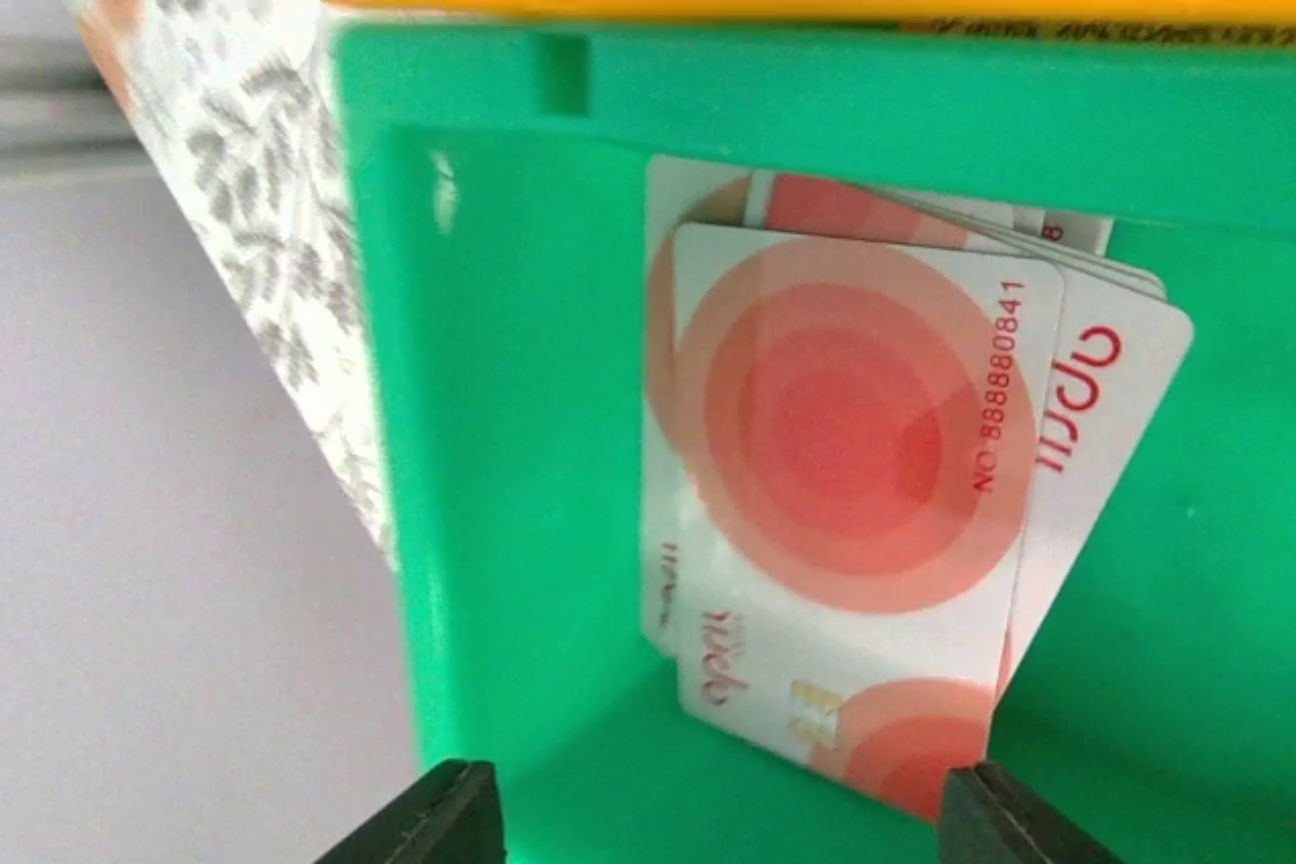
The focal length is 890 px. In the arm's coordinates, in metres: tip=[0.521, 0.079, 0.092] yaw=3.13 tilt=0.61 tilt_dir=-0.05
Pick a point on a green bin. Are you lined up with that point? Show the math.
Green bin: pixel (1282, 714)
Where the gripper would land if lowered vertically: (894, 626)
Offset right in the picture ≈ 0.049 m
Offset up in the picture ≈ -0.017 m
Picture right, in the arm's axes = (cos(yaw), sin(yaw)) = (cos(3.13), sin(3.13)) = (-1.000, 0.012)
Picture up, in the arm's axes = (-sin(yaw), cos(yaw)) = (-0.012, -1.000)
Move = offset right * picture right + offset up * picture up = 0.049 * (-1.000, 0.012) + (-0.017) * (-0.012, -1.000) = (-0.049, 0.018) m
Target = tip + move = (0.521, 0.079) + (-0.049, 0.018) = (0.472, 0.097) m
Distance to move = sqrt((-0.049)^2 + 0.018^2) = 0.052 m
Lined up (within 0.02 m)? 0.052 >= 0.02, so no
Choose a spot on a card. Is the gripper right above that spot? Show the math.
Card: pixel (862, 367)
Where the gripper would land if lowered vertically: (894, 626)
Offset right in the picture ≈ -0.006 m
Offset up in the picture ≈ 0.038 m
Picture right, in the arm's axes = (cos(yaw), sin(yaw)) = (cos(3.13), sin(3.13)) = (-1.000, 0.012)
Picture up, in the arm's axes = (-sin(yaw), cos(yaw)) = (-0.012, -1.000)
Move = offset right * picture right + offset up * picture up = -0.006 * (-1.000, 0.012) + 0.038 * (-0.012, -1.000) = (0.006, -0.038) m
Target = tip + move = (0.521, 0.079) + (0.006, -0.038) = (0.527, 0.041) m
Distance to move = sqrt(0.006^2 + (-0.038)^2) = 0.038 m
Lined up (within 0.02 m)? 0.038 >= 0.02, so no
